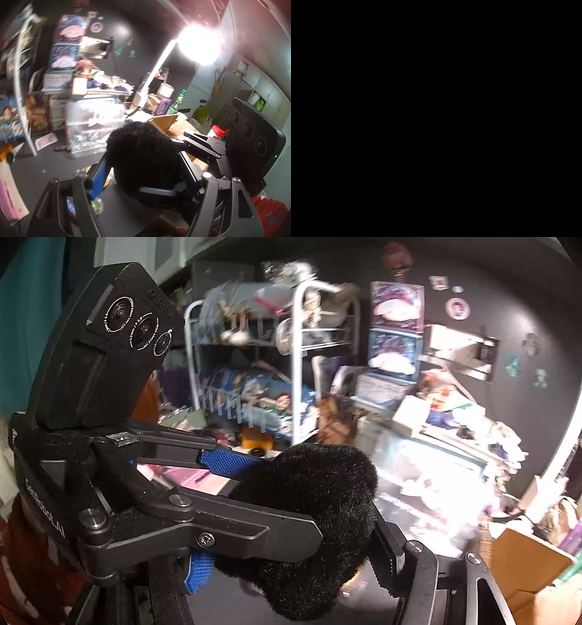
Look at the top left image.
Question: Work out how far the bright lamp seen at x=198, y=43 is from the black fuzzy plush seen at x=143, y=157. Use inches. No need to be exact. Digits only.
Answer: 18

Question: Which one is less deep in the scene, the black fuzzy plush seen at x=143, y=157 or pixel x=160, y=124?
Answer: black fuzzy plush seen at x=143, y=157

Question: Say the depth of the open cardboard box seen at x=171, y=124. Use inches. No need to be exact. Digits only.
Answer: 16

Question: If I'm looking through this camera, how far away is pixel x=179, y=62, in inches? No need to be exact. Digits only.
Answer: 25

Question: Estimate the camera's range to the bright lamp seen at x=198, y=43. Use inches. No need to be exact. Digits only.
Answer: 12

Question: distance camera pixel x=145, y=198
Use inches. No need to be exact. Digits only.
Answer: 3

